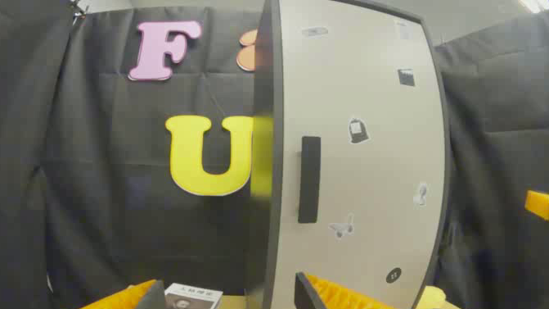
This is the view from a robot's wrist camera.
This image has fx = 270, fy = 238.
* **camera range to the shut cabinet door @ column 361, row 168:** 0.462 m
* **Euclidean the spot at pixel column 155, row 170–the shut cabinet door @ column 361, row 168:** 0.714 m
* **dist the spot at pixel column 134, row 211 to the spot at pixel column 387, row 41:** 0.985 m
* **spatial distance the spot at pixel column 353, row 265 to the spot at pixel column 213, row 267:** 0.617 m
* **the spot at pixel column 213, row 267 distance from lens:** 0.876 m
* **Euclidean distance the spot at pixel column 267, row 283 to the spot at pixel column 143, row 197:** 0.640 m
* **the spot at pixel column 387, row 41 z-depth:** 0.501 m
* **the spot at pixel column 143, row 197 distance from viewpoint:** 0.845 m
